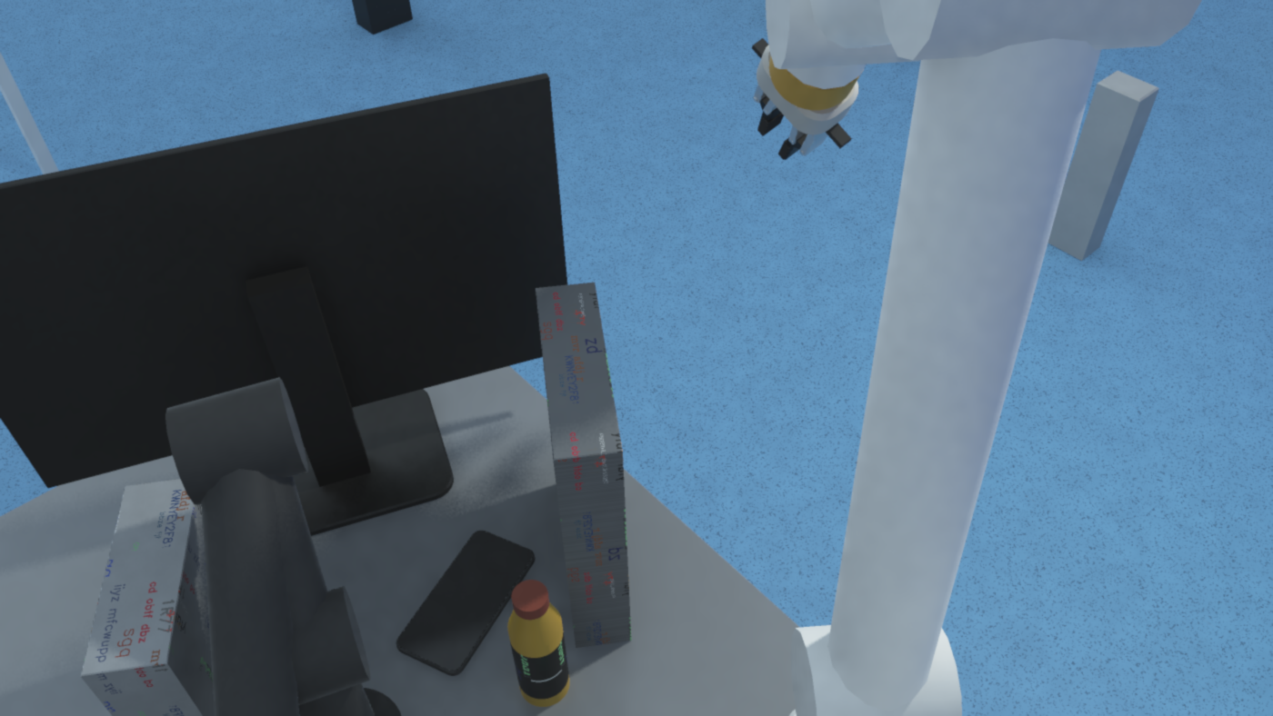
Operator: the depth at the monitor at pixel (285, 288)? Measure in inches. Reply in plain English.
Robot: The monitor at pixel (285, 288) lies at roughly 36.8 in from the camera.
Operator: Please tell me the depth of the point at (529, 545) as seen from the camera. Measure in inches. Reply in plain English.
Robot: The range from the camera to the point at (529, 545) is 42.2 in.
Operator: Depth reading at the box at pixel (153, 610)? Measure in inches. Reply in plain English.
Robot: In camera coordinates, the box at pixel (153, 610) has a depth of 30.7 in.
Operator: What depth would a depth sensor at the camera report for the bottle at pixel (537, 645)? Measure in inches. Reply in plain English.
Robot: Looking through the camera, the bottle at pixel (537, 645) is about 34.4 in away.
